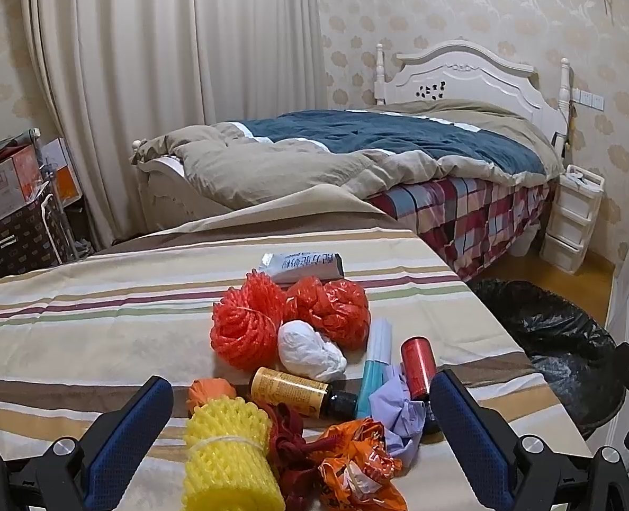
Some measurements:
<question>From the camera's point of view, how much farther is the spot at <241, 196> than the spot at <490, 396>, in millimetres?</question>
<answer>391</answer>
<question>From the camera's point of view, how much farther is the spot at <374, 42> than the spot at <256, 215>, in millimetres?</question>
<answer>1867</answer>
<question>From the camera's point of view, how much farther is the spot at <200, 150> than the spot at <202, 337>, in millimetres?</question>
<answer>564</answer>
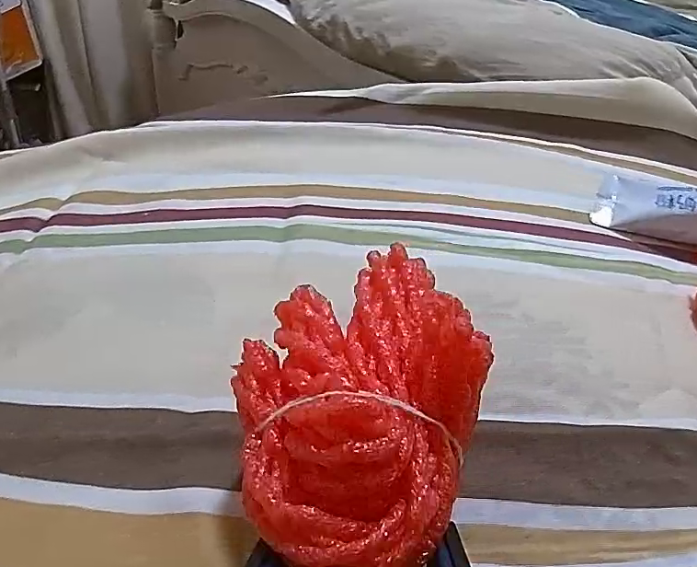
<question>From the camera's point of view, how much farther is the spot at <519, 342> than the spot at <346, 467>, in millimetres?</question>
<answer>94</answer>
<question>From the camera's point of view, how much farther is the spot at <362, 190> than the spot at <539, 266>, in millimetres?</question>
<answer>47</answer>
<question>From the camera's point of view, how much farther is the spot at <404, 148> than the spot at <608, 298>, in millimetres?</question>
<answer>105</answer>
